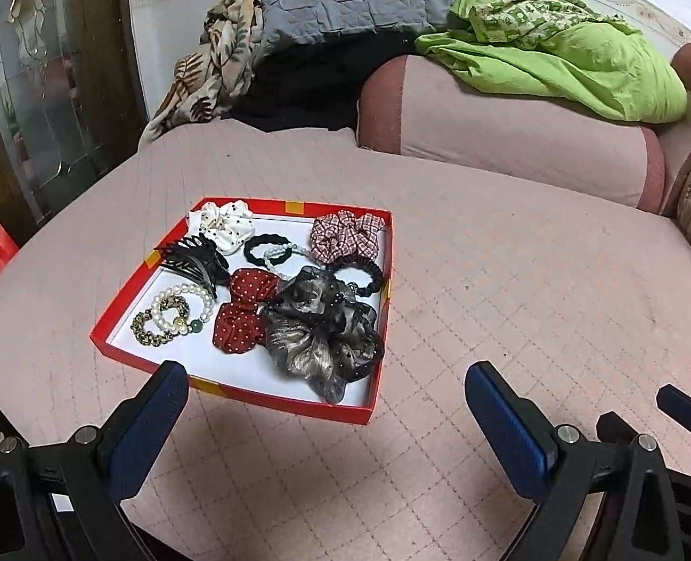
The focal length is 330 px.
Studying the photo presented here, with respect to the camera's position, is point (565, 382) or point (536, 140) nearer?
point (565, 382)

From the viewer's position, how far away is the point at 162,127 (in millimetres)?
747

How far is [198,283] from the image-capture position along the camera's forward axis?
0.322 m

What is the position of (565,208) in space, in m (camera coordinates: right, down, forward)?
(0.409, -0.128, 0.497)

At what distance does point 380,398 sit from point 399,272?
158 mm

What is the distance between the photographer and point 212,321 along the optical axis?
0.292 m

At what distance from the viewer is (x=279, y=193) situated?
492 mm

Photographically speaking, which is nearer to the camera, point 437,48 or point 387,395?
point 387,395

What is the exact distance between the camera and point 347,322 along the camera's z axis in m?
0.240

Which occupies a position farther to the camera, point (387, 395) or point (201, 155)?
point (201, 155)

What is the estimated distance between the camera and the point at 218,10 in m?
0.635

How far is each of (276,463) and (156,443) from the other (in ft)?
0.509

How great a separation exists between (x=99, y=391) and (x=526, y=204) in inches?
25.49

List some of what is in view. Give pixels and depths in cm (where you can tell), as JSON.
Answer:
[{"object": "pink bolster", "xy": [506, 125], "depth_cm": 56.4}, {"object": "green blanket", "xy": [559, 51], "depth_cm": 46.6}, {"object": "pink quilted bed", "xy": [516, 296], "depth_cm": 34.3}, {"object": "red checked scrunchie", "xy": [346, 237], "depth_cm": 35.0}, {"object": "thicker black tie", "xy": [362, 274]}, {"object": "shallow red tray", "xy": [245, 392], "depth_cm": 22.3}]

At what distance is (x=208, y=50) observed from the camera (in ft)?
2.131

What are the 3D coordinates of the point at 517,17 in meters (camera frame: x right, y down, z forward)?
(0.371, -0.541, 0.446)

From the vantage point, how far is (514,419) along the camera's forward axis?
0.075 metres

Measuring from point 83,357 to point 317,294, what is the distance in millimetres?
256
